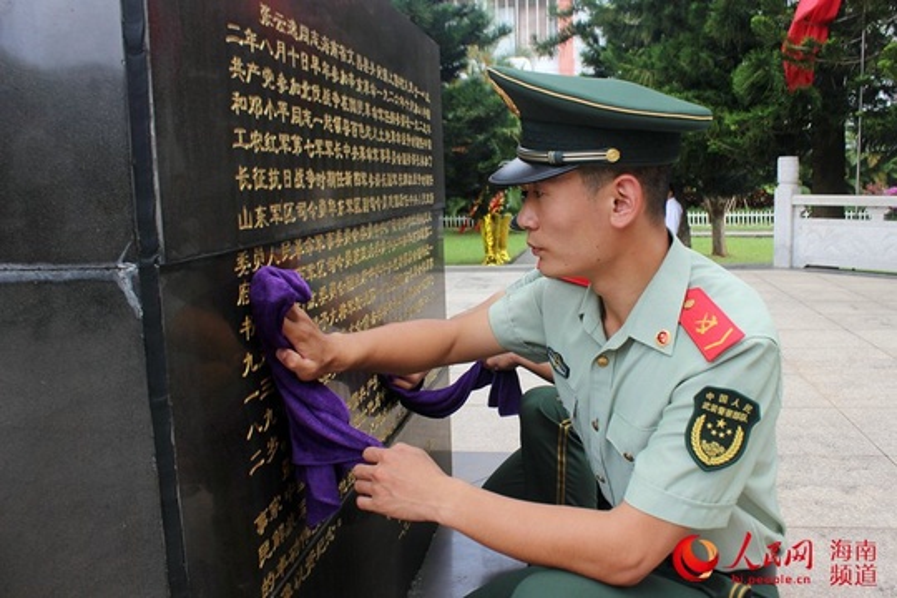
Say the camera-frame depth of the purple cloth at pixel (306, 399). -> 72.0 inches
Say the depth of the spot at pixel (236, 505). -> 69.6 inches
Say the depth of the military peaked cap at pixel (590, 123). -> 71.5 inches
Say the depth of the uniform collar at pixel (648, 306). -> 72.4 inches
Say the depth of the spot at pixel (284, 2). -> 71.8 inches
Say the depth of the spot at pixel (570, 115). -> 71.6 inches
